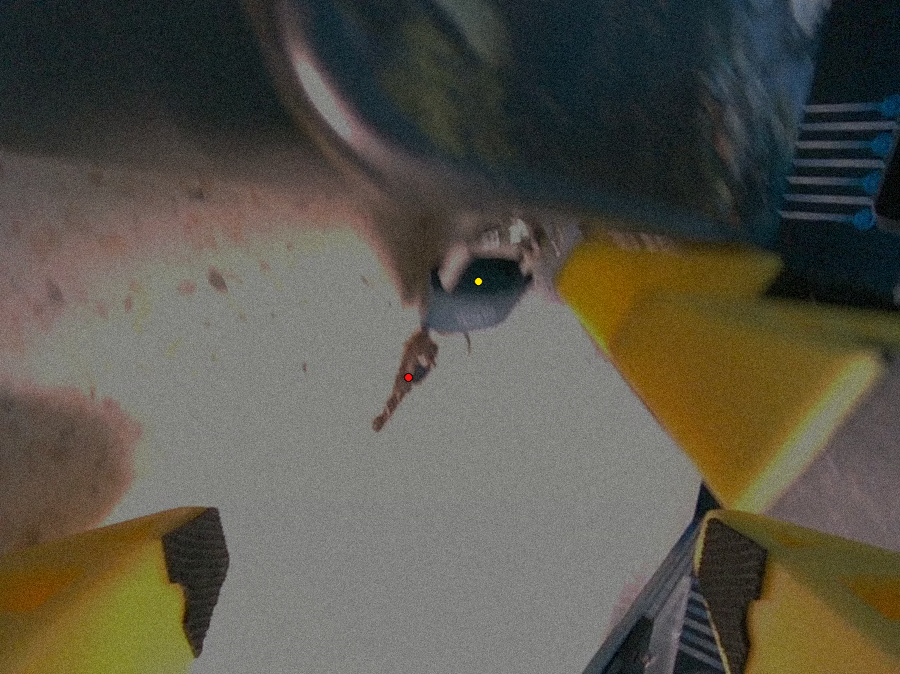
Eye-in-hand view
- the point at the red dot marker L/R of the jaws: left
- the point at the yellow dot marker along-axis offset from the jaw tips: 6.4 cm
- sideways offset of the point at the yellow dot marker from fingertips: 0.5 cm to the right
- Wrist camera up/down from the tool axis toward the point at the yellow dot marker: up
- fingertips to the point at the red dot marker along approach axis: 6.5 cm
